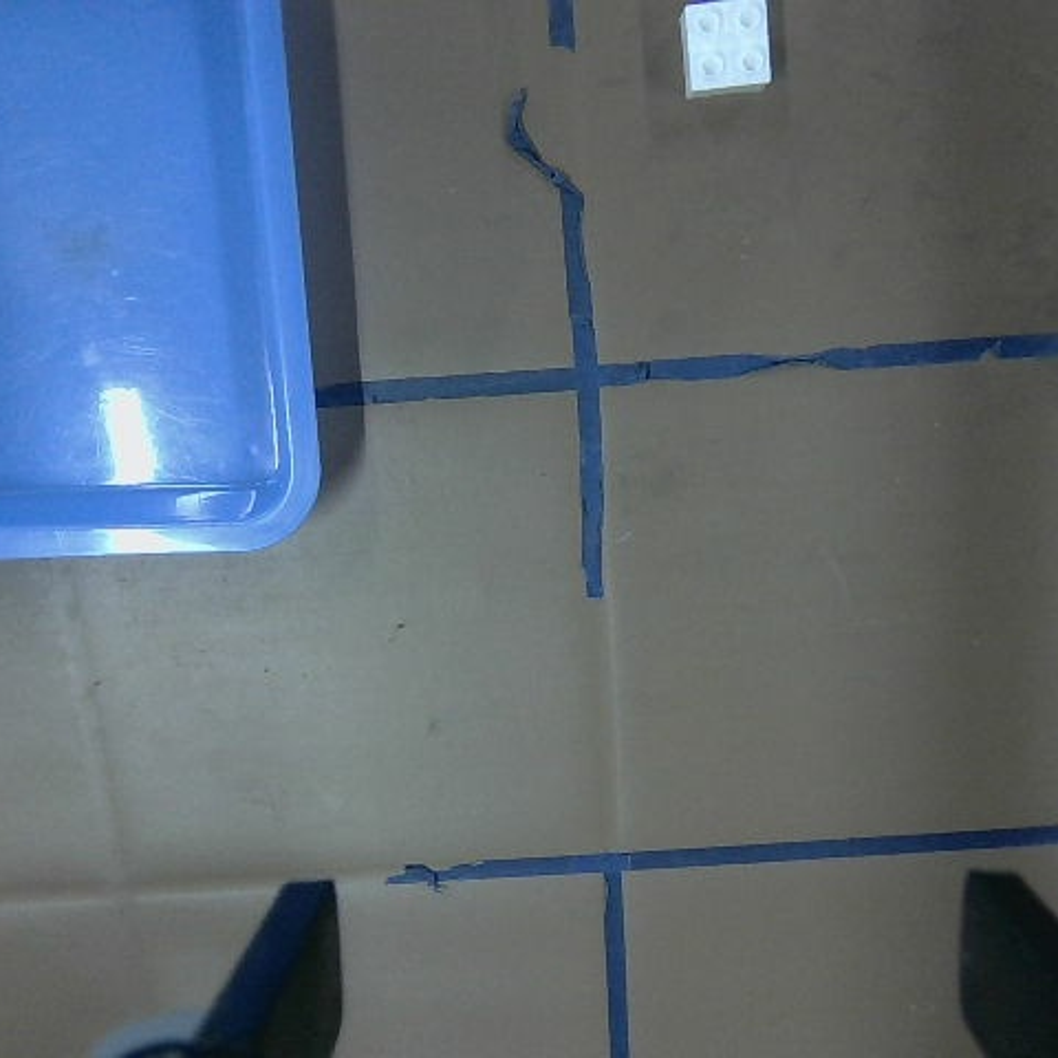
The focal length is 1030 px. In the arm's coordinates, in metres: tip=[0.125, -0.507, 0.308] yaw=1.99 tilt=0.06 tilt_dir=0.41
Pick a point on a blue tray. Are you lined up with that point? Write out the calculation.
Blue tray: pixel (87, 384)
Where the gripper would land: (596, 537)
Offset right in the picture ≈ -0.224 m
Offset up in the picture ≈ 0.076 m
Picture right, in the arm's axes = (cos(yaw), sin(yaw)) = (cos(1.99), sin(1.99)) = (-0.407, 0.913)
Picture up, in the arm's axes = (-sin(yaw), cos(yaw)) = (-0.913, -0.407)
Move = offset right · picture right + offset up · picture up = -0.224 · (-0.407, 0.913) + 0.076 · (-0.913, -0.407) = (0.022, -0.235) m
Target = tip + move = (0.125, -0.507) + (0.022, -0.235) = (0.147, -0.742) m
Distance to move = √(0.022² + (-0.235)²) = 0.236 m
Lined up (within 0.02 m)? 0.236 ≥ 0.02, so no
